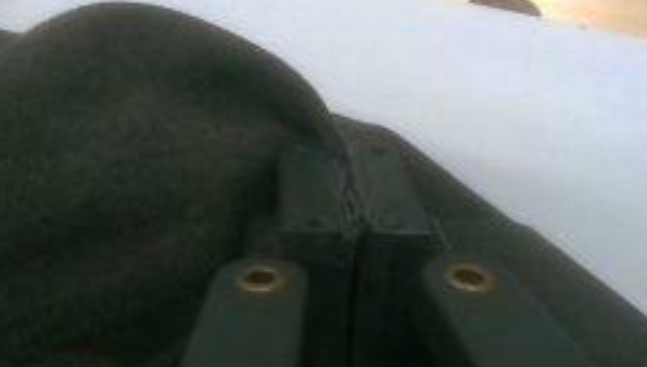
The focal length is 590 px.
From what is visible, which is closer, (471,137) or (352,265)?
(352,265)

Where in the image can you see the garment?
(1,183)

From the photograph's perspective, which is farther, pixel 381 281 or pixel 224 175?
pixel 224 175

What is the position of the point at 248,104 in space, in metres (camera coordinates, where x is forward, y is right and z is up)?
(0.126, -0.016, 0.017)

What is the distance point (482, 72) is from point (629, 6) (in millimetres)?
121

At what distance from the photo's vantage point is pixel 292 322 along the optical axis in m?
0.065

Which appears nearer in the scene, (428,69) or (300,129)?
(300,129)

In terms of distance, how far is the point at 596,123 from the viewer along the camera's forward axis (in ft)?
1.034

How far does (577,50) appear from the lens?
34.3cm

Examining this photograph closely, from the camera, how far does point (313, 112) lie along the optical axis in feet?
0.391

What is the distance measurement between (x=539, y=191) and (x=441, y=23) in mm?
127

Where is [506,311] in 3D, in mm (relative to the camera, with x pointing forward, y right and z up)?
(66, 20, -14)

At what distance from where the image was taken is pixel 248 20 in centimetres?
38.4

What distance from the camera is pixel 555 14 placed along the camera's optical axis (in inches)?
15.13

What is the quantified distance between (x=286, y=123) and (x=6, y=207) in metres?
0.057

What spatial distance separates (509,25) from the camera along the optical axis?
1.177 ft

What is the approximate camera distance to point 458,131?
32.1 cm
